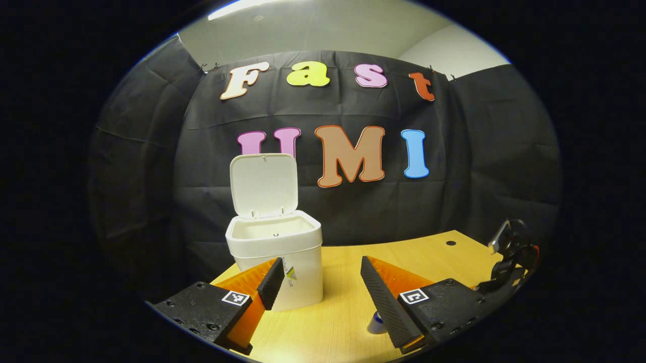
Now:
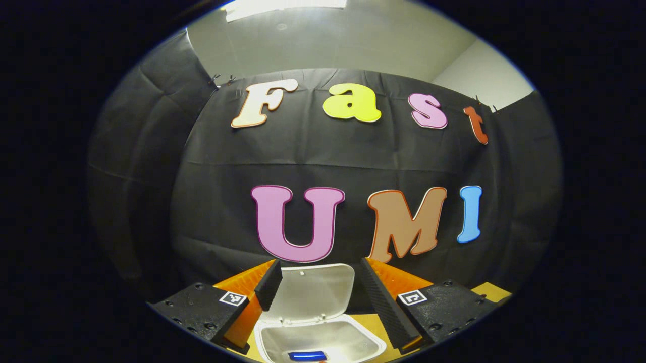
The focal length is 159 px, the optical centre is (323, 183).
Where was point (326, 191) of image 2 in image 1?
[288, 130]
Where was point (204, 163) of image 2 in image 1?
[201, 127]
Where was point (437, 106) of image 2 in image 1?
[380, 72]
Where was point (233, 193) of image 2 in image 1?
[224, 144]
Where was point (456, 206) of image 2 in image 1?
[399, 145]
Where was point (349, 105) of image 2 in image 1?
[306, 76]
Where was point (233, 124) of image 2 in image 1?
[221, 97]
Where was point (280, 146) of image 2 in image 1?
[257, 107]
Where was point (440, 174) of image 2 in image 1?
[377, 118]
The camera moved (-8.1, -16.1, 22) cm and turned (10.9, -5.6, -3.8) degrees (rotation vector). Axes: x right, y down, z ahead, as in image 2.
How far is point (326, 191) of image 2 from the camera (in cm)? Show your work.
Same point in image 1: (288, 130)
Lens distortion: too large to triangulate
Depth ~ 47.6 cm
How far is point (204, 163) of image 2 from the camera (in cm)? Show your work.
Same point in image 1: (201, 127)
Lens distortion: too large to triangulate
Depth ~ 52.2 cm
